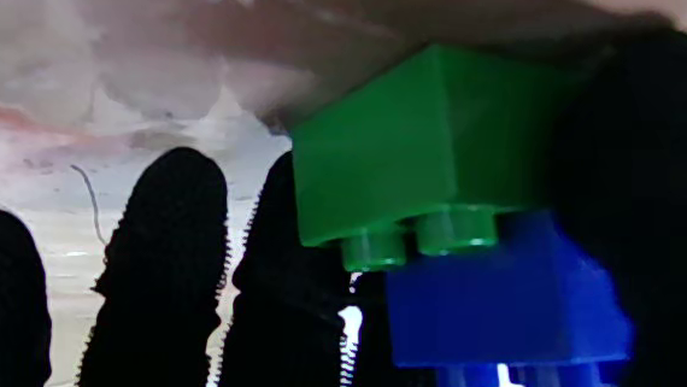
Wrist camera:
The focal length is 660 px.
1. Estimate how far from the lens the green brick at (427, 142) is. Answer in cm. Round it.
8 centimeters
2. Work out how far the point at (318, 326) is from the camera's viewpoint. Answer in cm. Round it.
11 centimeters
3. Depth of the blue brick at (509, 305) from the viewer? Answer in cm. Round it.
9 centimeters
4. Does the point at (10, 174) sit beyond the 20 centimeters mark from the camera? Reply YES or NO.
NO
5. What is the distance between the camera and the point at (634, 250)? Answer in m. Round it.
0.07 meters
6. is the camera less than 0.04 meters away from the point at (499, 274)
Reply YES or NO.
NO
